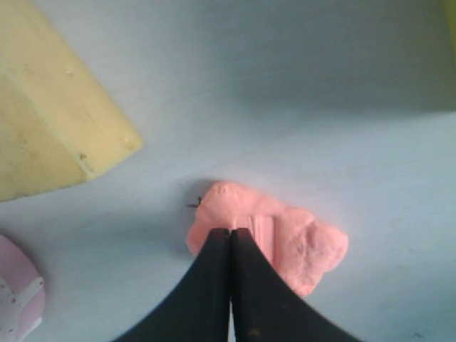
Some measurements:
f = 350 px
How far the fingers are from the lumpy clay near (299, 241) in cm? Answer in JSON.

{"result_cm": 2.7}

